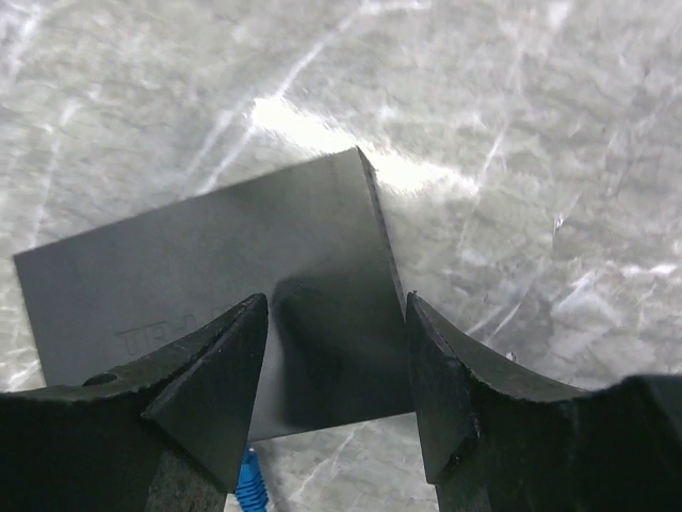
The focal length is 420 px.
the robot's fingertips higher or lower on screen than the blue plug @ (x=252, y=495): higher
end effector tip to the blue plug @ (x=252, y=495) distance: 9.4 centimeters
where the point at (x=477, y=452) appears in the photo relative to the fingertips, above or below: below
